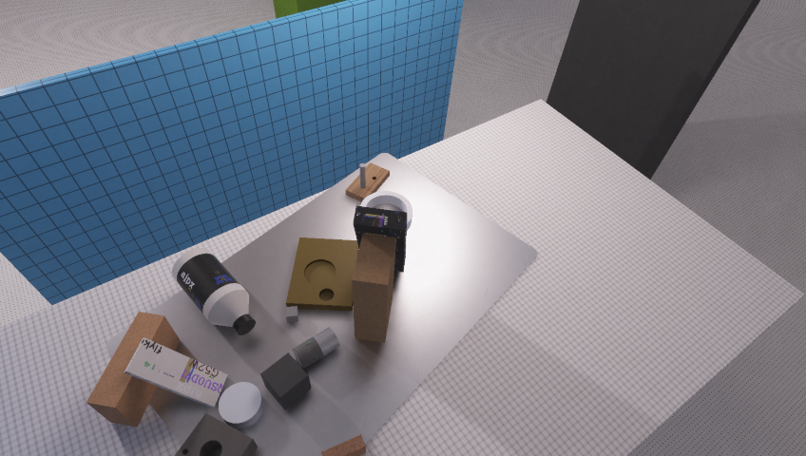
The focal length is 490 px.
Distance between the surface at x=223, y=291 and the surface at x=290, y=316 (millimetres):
106mm
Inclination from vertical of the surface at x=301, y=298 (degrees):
88 deg
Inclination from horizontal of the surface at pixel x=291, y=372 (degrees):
0 deg
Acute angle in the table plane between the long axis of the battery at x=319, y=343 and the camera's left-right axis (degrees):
37 deg
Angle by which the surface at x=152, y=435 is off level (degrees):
0 deg
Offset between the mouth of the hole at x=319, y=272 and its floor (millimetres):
6mm
